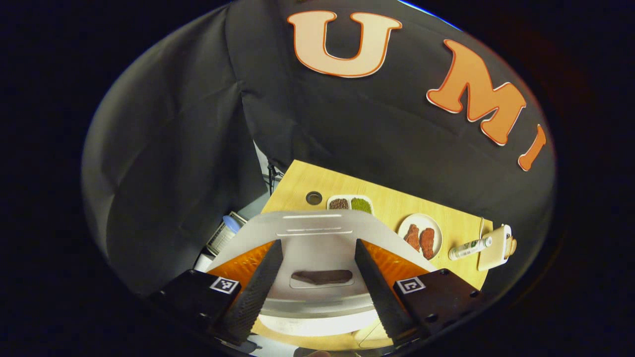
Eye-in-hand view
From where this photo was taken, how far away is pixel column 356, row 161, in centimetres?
Around 62.9 centimetres
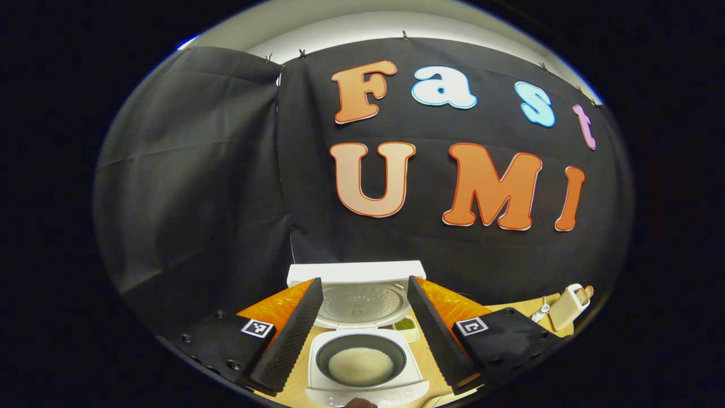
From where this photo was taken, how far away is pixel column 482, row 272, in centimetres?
Around 51.6 centimetres
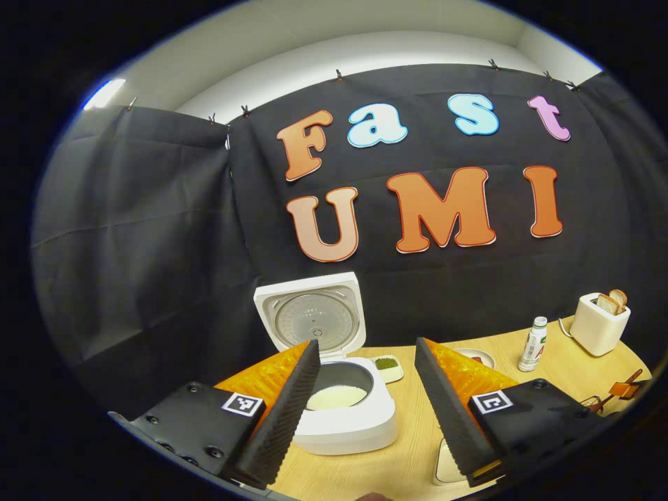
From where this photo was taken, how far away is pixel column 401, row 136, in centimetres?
Around 68.1 centimetres
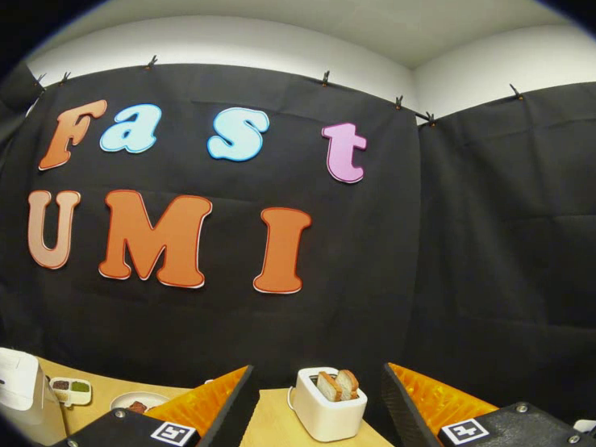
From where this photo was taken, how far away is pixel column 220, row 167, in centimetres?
Around 77.4 centimetres
